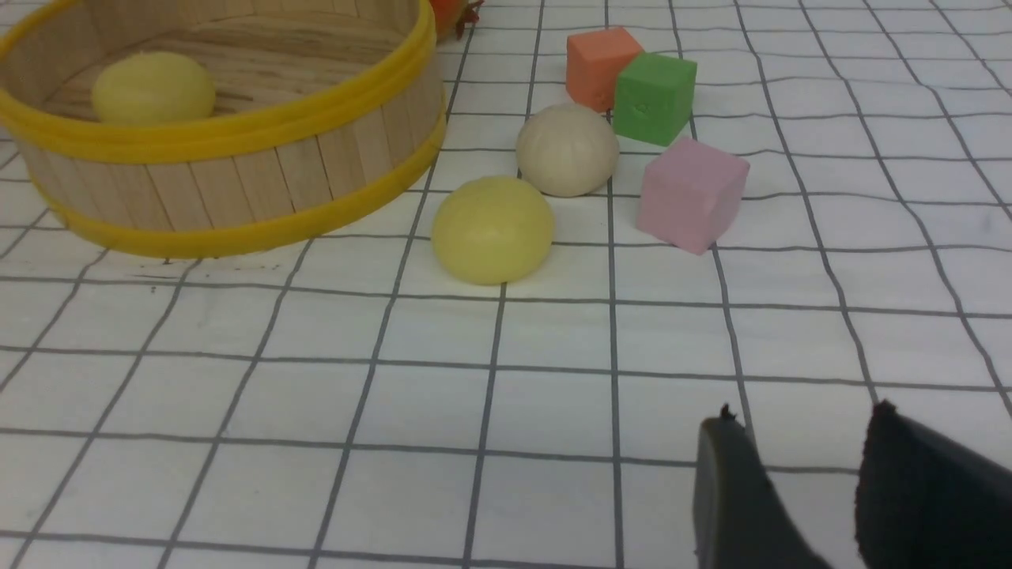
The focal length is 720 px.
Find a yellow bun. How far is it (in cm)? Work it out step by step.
Pixel: (493, 226)
Endpoints: (432, 230), (553, 230)
Span in pixels = 553 - 432 = 121 px
True span ≈ 5.6 cm
Distance = focal length × true span / span in pixels = 720 × 5.6 / 121 = 33.3 cm
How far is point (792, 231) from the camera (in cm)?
35.8
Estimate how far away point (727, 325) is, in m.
0.316
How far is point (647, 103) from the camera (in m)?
0.409
